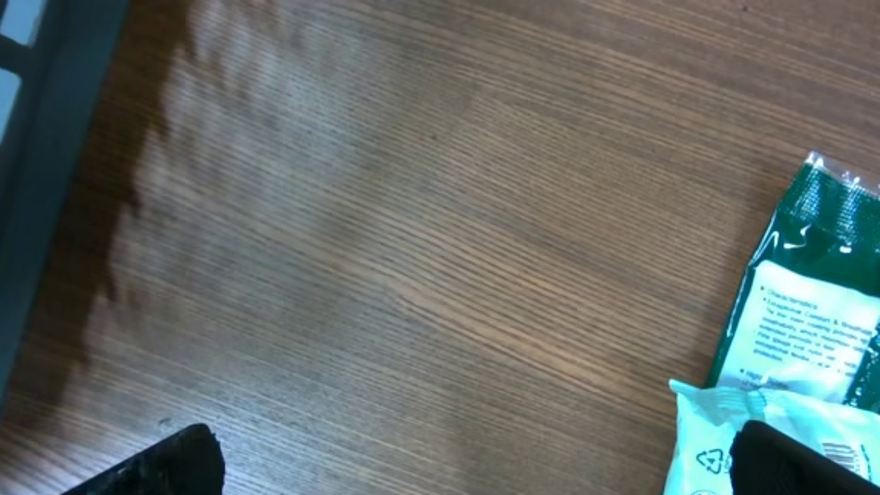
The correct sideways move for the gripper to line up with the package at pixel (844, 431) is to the right.
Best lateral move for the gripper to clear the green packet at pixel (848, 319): left.
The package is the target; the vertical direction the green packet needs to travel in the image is down.
